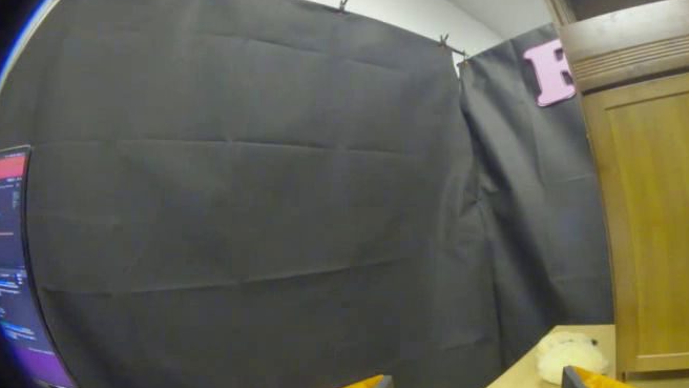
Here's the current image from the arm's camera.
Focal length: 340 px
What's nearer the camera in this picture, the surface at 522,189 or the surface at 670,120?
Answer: The surface at 670,120
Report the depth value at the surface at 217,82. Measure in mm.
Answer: Approximately 1059 mm
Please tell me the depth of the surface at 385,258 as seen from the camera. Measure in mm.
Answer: Approximately 1184 mm
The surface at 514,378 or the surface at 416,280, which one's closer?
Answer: The surface at 514,378
